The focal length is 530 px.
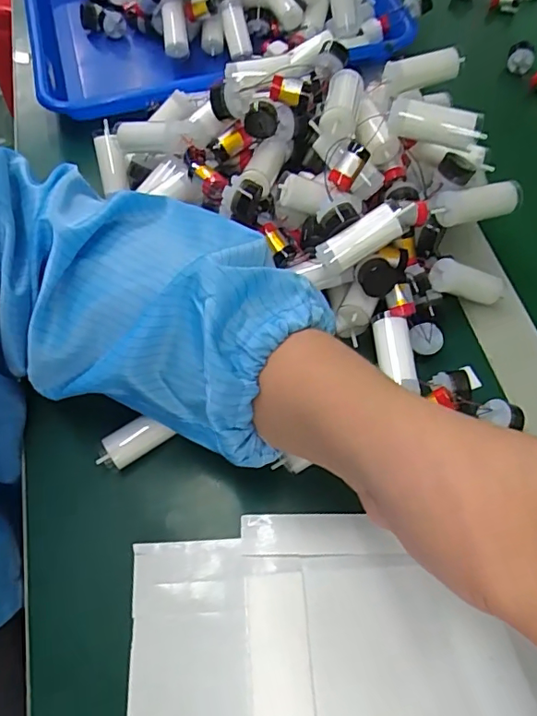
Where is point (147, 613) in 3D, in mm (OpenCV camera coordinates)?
(-62, 131, 269)

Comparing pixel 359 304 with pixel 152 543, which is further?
pixel 359 304

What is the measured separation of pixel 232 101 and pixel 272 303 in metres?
0.17

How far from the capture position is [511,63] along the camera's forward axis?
19.12 inches

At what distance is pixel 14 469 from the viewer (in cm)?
30.4

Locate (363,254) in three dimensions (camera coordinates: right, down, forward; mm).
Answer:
(54, -59, 299)

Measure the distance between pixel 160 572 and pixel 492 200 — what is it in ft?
0.95

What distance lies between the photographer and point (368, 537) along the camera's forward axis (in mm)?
287

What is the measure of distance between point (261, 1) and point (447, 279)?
1.129 ft

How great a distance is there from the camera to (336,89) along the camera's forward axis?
1.012ft

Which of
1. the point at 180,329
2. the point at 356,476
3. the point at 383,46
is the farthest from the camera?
the point at 383,46

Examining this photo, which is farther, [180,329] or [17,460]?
[17,460]

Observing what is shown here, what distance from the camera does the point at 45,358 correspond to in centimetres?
26.4

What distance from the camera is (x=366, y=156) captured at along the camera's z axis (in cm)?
31.4

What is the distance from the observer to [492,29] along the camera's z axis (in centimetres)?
56.2

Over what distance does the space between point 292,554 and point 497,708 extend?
11.8 centimetres

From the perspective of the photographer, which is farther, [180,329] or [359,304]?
[359,304]

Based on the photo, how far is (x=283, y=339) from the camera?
0.724ft

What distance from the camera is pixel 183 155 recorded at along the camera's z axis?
35.8 cm

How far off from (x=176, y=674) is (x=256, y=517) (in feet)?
0.28

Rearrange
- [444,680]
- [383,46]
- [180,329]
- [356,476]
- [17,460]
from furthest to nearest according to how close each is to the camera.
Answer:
1. [383,46]
2. [17,460]
3. [444,680]
4. [180,329]
5. [356,476]

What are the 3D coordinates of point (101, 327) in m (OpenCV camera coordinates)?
(-0.080, -0.015, 0.251)

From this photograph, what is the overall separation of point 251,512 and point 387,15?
0.47 meters
